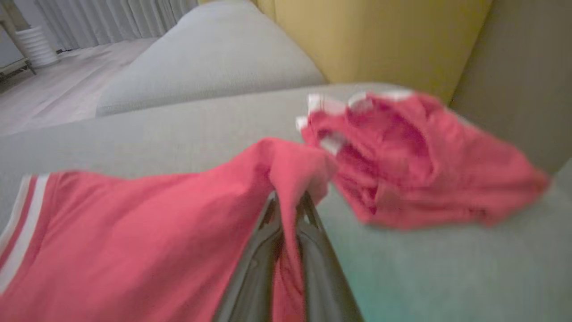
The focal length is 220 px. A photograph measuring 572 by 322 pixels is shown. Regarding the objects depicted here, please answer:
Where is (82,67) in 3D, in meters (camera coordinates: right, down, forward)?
(-1.979, -1.083, 2.040)

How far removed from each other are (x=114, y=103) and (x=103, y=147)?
30.8 cm

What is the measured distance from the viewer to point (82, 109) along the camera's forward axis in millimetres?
1302

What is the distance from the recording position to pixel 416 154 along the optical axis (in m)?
0.175

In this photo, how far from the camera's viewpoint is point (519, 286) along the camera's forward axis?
0.413ft

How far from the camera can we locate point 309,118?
23.8cm

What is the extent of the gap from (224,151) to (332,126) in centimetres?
11.1

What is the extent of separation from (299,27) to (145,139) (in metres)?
0.770

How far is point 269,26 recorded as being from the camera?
0.873 meters

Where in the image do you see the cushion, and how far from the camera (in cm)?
(156, 139), 25.1 cm

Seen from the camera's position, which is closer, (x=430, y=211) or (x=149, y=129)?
(x=430, y=211)

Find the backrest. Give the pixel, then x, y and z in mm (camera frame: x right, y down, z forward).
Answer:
(357,36), at (148, -296, 451)

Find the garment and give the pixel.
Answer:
(133, 232)

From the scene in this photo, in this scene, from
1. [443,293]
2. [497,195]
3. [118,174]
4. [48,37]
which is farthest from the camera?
[48,37]

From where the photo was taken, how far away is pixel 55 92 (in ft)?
5.183

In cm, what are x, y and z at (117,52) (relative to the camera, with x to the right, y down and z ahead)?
(-187.7, -141.4, 237.4)

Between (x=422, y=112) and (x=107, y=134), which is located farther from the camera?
(x=107, y=134)

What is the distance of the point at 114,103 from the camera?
47.2cm

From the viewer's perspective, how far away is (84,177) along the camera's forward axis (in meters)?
0.160

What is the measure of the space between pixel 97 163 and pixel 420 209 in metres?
0.301
